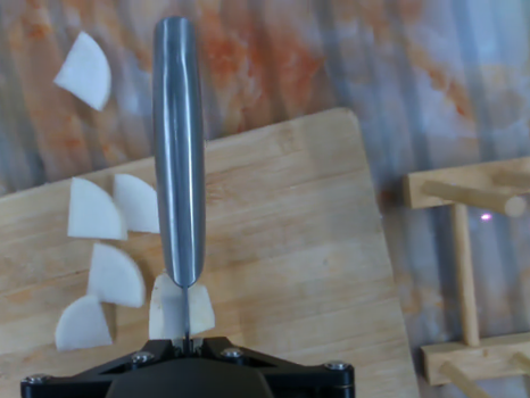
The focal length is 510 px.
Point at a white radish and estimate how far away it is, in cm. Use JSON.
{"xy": [82, 79], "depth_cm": 32.7}
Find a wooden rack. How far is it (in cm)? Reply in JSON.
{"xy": [527, 356], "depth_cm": 32.0}
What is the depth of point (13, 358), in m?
0.334
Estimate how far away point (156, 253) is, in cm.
32.3
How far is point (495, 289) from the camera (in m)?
0.332
